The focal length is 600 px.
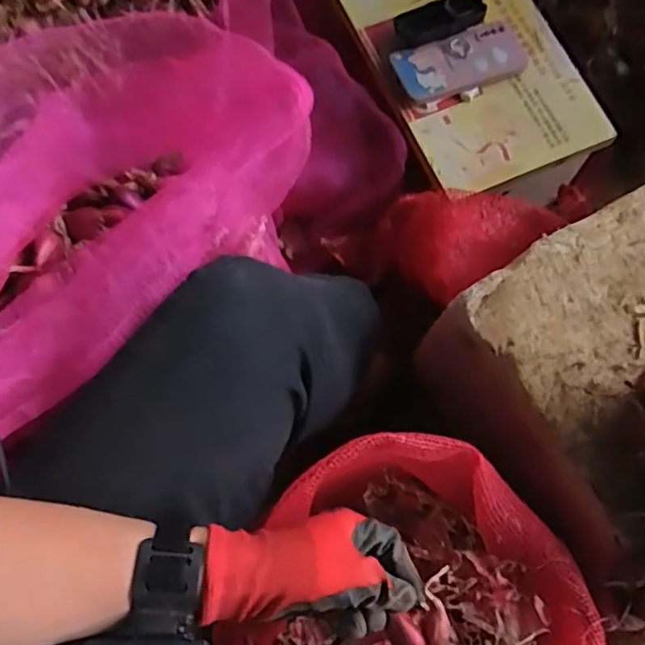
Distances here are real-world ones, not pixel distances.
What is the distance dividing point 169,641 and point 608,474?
381 mm

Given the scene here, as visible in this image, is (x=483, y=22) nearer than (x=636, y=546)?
No

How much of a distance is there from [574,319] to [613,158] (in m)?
0.517

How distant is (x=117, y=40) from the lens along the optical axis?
0.867 metres

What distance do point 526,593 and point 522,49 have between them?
26.66 inches

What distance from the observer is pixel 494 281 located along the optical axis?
0.579 m

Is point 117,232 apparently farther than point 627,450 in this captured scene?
No

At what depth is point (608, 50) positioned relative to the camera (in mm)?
947

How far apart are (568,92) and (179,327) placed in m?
0.671

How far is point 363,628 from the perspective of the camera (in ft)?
1.186

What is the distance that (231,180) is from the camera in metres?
0.395

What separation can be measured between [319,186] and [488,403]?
0.368 m

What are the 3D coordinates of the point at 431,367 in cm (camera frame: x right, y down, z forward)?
(12.2, 5.6, 67.6)

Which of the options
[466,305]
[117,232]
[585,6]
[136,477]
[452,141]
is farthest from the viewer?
[585,6]

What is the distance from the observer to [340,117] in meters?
0.808

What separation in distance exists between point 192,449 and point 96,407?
65 millimetres

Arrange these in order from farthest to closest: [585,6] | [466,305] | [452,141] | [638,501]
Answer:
[585,6], [452,141], [466,305], [638,501]

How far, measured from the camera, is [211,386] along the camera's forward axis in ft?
1.177

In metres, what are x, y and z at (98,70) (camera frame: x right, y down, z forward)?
(-0.308, -0.337, 0.868)

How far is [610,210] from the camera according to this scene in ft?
1.981

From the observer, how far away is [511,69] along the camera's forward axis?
0.814 metres

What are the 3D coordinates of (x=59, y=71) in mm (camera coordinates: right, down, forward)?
(-351, -325, 839)

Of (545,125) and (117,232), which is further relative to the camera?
(545,125)
